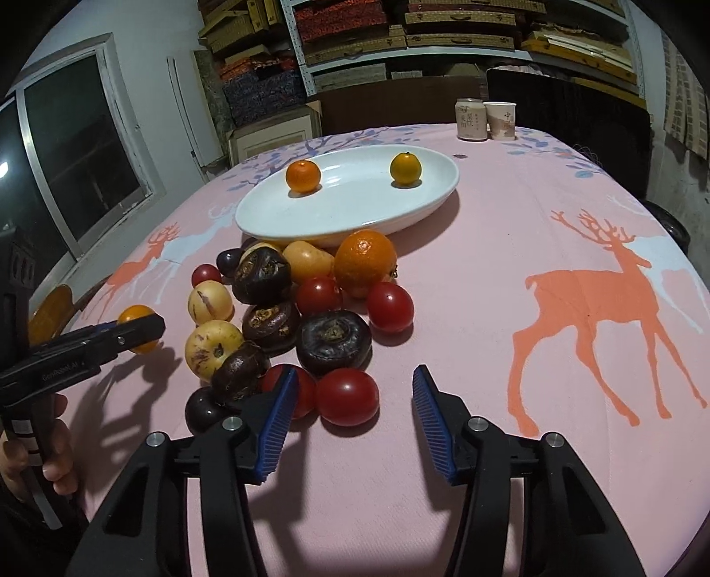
If the wrist turned the camera toward the paper cup, would it be turning left or right?
right

If a plate must go to the left of both the dark wrinkled fruit seen at x=333, y=339 and the paper cup in the image, which one must it go beside, the dark wrinkled fruit seen at x=333, y=339 or the paper cup?
the dark wrinkled fruit

If a horizontal line sweeps down the photo from its top edge, which would it touch first, the red tomato seen at x=346, y=395 or the paper cup?
the paper cup

Suppose the image is rotated 180 degrees. Which of the dark wrinkled fruit seen at x=333, y=339 or the paper cup would end up nearer the top edge?
the dark wrinkled fruit

